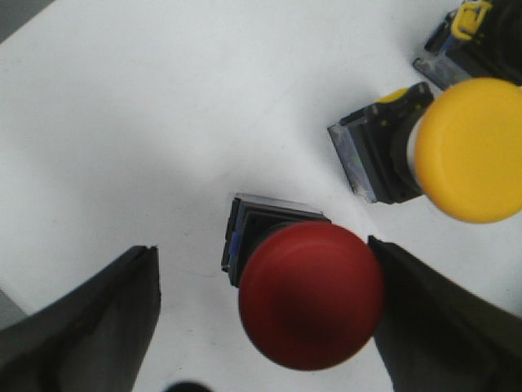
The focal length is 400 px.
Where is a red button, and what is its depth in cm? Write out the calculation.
Position in the image: (312, 285)
Edge pixels: (311, 222), (311, 369)
Size in the image = 369 - 222 = 147 px
True size: about 3.7 cm
Depth = focal length * true size / size in the image = 400 * 3.7 / 147 = 10.1 cm
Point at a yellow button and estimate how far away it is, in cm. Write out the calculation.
Position in the image: (468, 144)
Edge pixels: (468, 80), (468, 221)
Size in the image = 221 - 80 = 141 px
True size: about 3.7 cm
Depth = focal length * true size / size in the image = 400 * 3.7 / 141 = 10.5 cm
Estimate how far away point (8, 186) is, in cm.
15.8
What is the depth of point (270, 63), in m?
0.169
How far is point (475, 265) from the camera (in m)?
0.193
